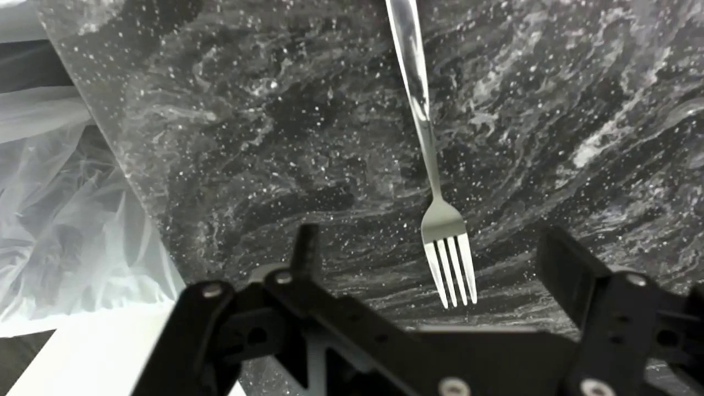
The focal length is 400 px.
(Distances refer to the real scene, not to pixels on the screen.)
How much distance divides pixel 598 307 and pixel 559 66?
0.142m

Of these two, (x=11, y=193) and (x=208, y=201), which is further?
(x=11, y=193)

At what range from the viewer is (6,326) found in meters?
0.517

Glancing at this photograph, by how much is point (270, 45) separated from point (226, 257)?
0.441 ft

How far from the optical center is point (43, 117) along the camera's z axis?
0.624m

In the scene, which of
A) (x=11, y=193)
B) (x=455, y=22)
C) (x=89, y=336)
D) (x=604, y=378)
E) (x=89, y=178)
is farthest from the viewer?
(x=89, y=336)

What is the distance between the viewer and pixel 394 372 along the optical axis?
0.238 ft

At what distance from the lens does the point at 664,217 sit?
242 millimetres

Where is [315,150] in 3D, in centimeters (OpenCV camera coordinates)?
(-2.1, -2.6, 21.8)

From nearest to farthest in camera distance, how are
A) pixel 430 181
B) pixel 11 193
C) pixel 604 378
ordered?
pixel 604 378 → pixel 430 181 → pixel 11 193

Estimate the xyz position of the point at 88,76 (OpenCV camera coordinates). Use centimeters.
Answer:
(-12.9, -6.0, 19.7)

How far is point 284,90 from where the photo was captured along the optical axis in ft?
0.658

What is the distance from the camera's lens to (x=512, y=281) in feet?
0.881

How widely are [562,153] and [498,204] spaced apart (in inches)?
1.72

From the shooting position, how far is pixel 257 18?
0.602 feet

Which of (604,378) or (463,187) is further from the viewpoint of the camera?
(463,187)

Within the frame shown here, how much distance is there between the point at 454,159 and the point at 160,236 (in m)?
0.181

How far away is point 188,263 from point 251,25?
0.501 feet

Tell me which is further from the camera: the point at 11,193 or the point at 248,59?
the point at 11,193

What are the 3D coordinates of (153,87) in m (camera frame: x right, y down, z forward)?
(-0.099, -0.055, 0.200)

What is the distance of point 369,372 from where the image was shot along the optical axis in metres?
0.079

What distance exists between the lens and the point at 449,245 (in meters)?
0.247

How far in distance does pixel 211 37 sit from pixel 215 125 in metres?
0.044
